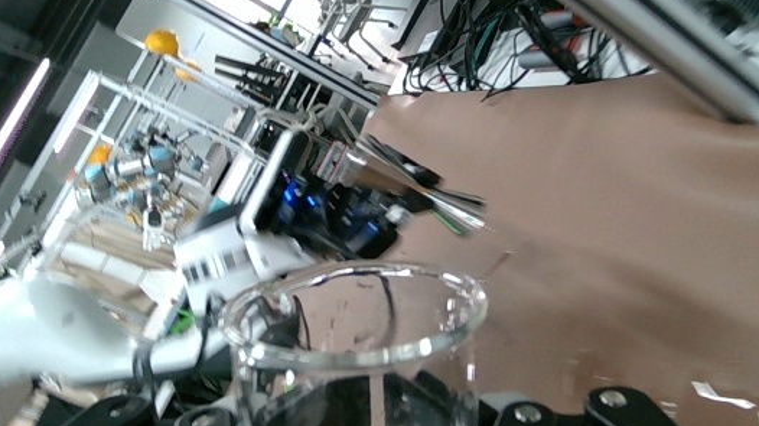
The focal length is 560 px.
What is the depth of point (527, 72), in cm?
88.0
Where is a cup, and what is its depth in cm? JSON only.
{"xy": [354, 363], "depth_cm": 10.2}
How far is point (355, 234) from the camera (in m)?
0.319
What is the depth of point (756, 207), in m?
0.424
